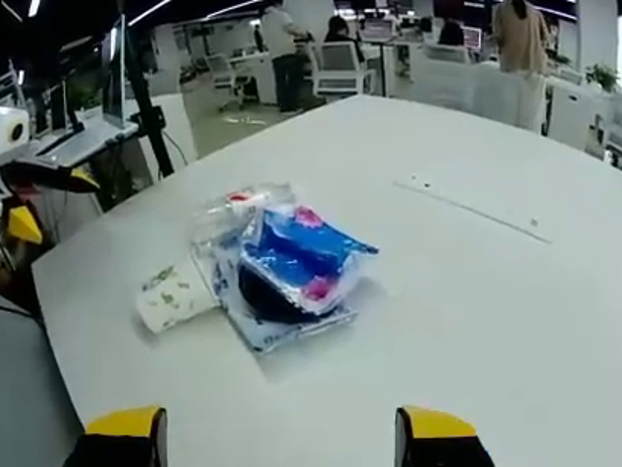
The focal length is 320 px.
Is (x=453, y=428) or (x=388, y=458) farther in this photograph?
(x=388, y=458)

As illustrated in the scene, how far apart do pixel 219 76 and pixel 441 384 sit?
5.071 meters

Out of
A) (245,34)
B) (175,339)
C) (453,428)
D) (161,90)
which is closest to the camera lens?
(453,428)

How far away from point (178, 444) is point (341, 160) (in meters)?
0.567

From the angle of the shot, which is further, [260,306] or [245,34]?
[245,34]

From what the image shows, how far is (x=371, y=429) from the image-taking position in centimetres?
22.3

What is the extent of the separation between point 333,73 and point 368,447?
311.9 centimetres

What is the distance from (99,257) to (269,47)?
12.586 ft

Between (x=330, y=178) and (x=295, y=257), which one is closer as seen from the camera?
(x=295, y=257)

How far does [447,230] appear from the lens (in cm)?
42.8

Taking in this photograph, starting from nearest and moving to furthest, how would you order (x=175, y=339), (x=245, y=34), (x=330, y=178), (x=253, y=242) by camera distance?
(x=175, y=339), (x=253, y=242), (x=330, y=178), (x=245, y=34)

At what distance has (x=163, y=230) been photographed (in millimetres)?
497

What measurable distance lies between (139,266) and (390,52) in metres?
4.028

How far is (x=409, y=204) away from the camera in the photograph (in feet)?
1.597

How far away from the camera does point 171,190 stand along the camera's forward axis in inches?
24.45

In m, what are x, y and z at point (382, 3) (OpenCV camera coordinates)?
(0.835, -2.473, 2.732)

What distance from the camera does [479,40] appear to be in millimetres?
2509

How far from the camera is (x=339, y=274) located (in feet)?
0.992

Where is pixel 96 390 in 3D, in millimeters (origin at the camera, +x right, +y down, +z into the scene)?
(-227, 165, 255)

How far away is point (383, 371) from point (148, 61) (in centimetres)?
599.0

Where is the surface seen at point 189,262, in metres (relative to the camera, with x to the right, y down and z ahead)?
(-0.127, 0.029, 0.319)

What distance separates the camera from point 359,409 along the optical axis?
0.784ft

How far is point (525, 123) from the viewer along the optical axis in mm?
907
